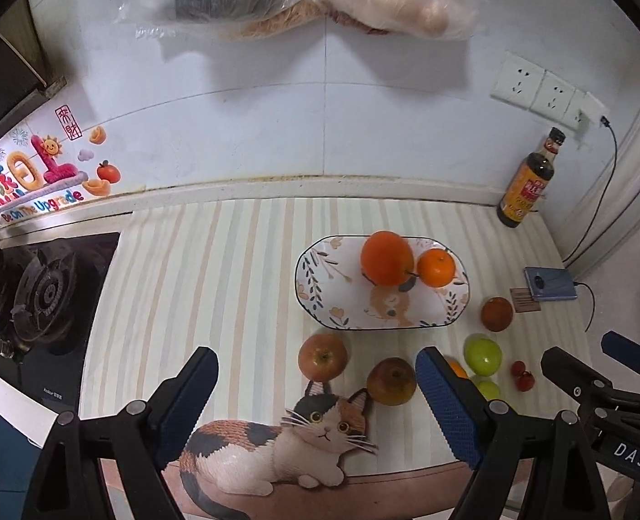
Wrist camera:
How far does the camera sit from the surface at [309, 405]?
[A] 33.7 centimetres
[B] 65.0 centimetres
[C] 125.4 centimetres
[D] 17.5 centimetres
A
Estimate how far from the lens the surface at [367, 462] is.
[A] 29.3 centimetres
[B] 60.3 centimetres
A
Distance, the surface at [431, 182] to the surface at [309, 405]?
[A] 78.1 centimetres
[B] 45.2 centimetres
[C] 15.2 centimetres
[D] 26.2 centimetres
B
Any idea how far the surface at [407, 192] is from the surface at [496, 217]?
[A] 38.6 centimetres
[B] 22.1 centimetres
B
Find the depth of the surface at [162, 240].
[A] 184.3 centimetres
[B] 24.2 centimetres
[C] 47.7 centimetres
[D] 93.7 centimetres
C
